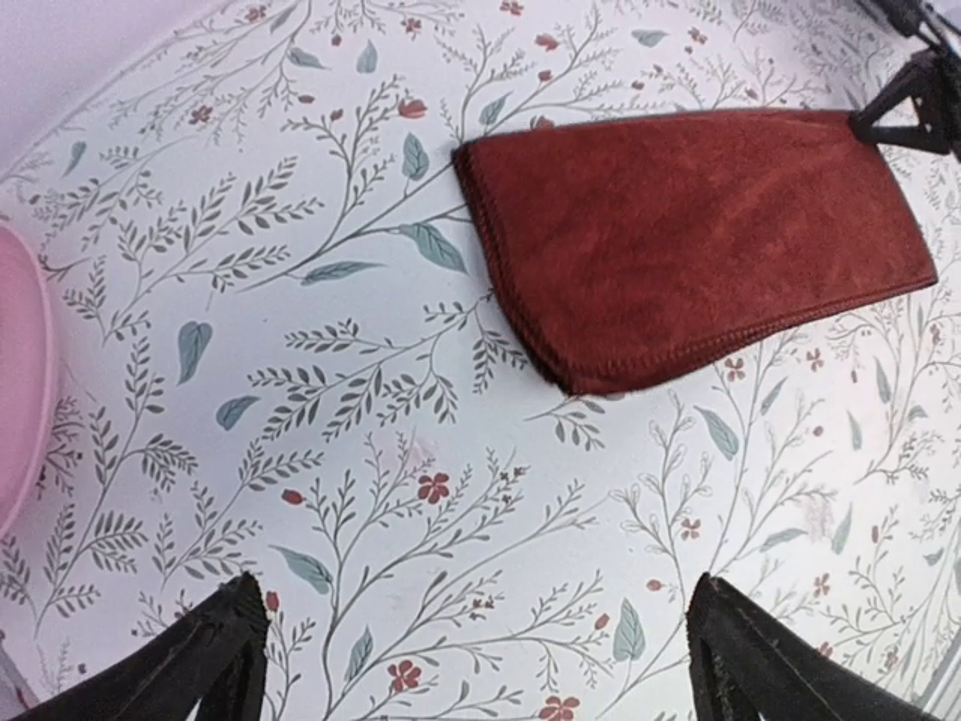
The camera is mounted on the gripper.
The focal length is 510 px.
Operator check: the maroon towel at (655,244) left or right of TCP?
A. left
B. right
B. right
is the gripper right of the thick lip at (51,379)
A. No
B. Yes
B. Yes
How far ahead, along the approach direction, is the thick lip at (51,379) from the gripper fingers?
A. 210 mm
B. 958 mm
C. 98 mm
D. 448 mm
C. 98 mm
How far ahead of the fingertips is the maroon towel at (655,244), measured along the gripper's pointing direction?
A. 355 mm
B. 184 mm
B. 184 mm
